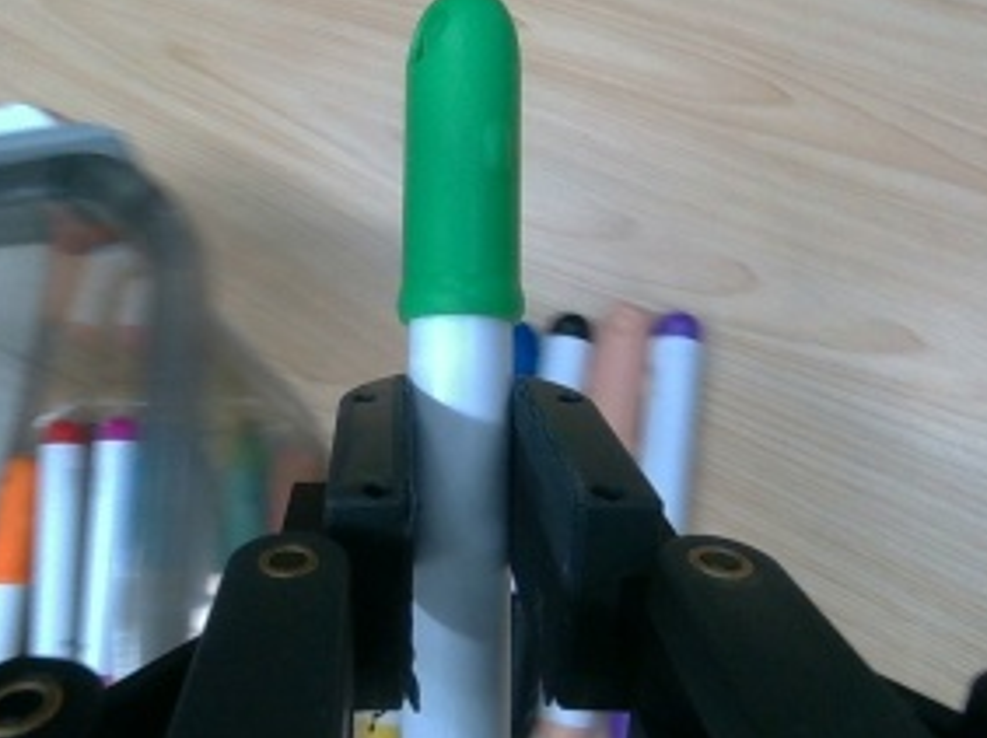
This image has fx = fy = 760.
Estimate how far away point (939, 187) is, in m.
0.232
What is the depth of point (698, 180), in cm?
25.4
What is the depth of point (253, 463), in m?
0.260
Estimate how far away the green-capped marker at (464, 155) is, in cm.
10.2
